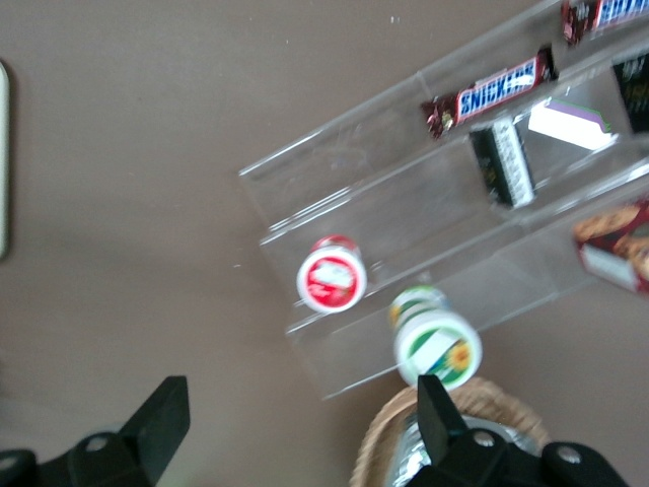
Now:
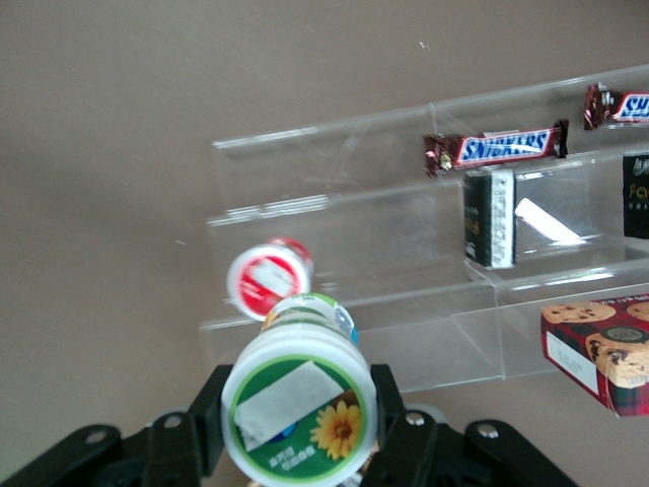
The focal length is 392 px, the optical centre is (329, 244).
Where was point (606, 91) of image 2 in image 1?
[580, 3]
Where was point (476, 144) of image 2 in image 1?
[470, 96]
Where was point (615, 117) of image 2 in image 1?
[594, 24]
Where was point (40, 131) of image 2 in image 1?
[92, 210]
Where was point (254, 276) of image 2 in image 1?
[317, 278]
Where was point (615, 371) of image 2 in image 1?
[646, 265]
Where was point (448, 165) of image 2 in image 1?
[451, 123]
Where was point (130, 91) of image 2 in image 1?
[153, 152]
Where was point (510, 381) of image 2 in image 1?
[562, 297]
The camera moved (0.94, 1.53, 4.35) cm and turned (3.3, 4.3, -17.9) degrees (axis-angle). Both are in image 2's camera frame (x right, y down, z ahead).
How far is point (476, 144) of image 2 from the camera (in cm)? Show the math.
Match in image 1: (470, 96)
Lens distortion: small
Corrected for the turn = (470, 96) rotated by (-3.3, -4.3, 17.9) degrees = (469, 168)
Parallax in y = 168 - 144 = 24 px
Pixels from centre = 168 - 244 = -76 px
Depth = (focal length · move down - pixels from centre · move ahead) / parallax = (392 · 1.53 - (-76) · 4.35) / 24 = (599.76 - (-330.6)) / 24 = 930.36 / 24 = 38.8 cm
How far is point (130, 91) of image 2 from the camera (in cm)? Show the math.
Match in image 1: (153, 152)
Lens distortion: small
Corrected for the turn = (153, 152) rotated by (-3.3, -4.3, 17.9) degrees = (155, 118)
Parallax in y = 118 - 91 = 27 px
Pixels from centre = 118 - 244 = -126 px
Depth = (focal length · move down - pixels from centre · move ahead) / parallax = (392 · 1.53 - (-126) · 4.35) / 27 = (599.76 - (-548.1)) / 27 = 1147.86 / 27 = 42.5 cm
